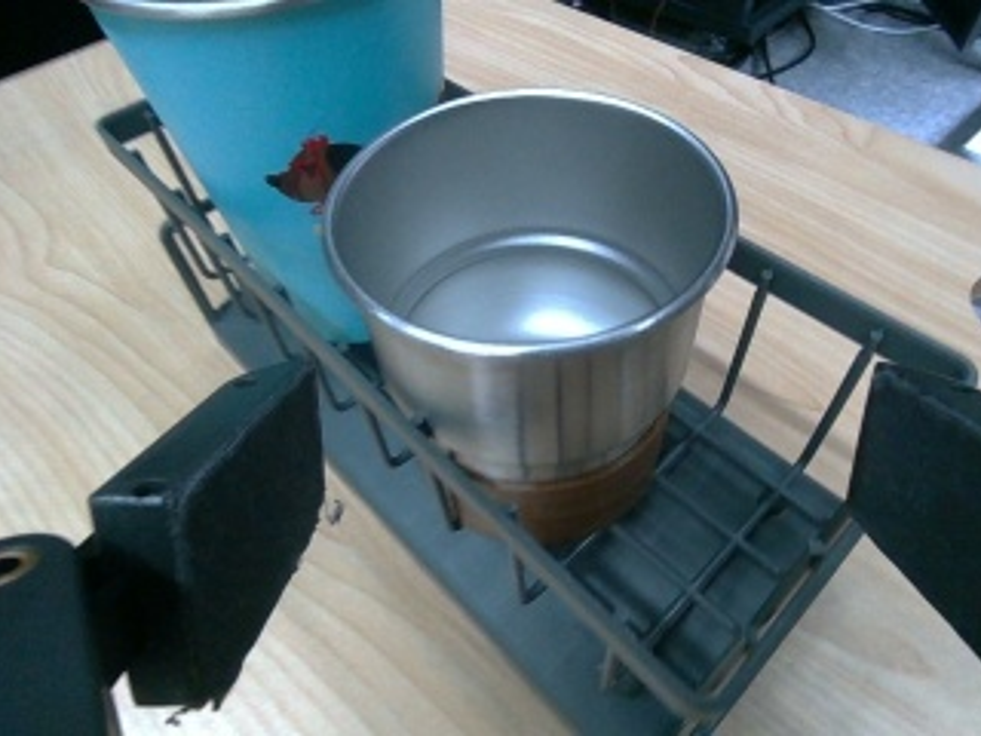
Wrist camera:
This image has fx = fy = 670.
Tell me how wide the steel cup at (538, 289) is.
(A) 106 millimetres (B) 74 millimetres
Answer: (B) 74 millimetres
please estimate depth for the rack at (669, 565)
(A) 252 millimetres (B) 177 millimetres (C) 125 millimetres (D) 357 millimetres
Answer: (B) 177 millimetres
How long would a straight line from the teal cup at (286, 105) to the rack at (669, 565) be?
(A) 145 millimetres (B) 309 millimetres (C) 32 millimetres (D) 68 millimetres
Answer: (A) 145 millimetres
